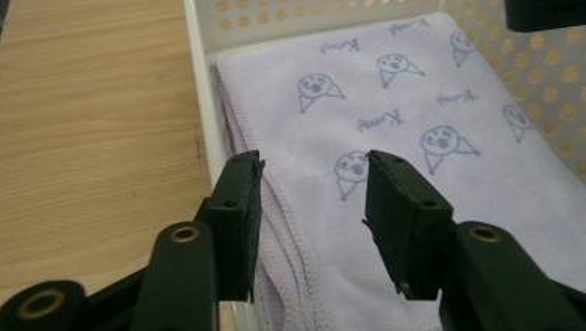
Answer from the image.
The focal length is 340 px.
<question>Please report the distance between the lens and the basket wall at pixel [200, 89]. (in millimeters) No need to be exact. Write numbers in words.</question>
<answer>one hundred forty-three millimetres</answer>
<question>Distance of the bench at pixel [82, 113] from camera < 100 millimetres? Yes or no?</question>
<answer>no</answer>
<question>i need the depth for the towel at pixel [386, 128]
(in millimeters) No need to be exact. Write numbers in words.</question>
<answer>one hundred ninety-eight millimetres</answer>
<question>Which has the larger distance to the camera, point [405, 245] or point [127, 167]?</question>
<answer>point [127, 167]</answer>
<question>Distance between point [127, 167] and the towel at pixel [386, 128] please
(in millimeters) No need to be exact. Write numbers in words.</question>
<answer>one hundred sixty-one millimetres</answer>
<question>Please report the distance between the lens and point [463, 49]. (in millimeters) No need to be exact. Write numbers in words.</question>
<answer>two hundred twenty-three millimetres</answer>
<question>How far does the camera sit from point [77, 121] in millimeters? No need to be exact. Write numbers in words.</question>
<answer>two hundred thirty millimetres</answer>
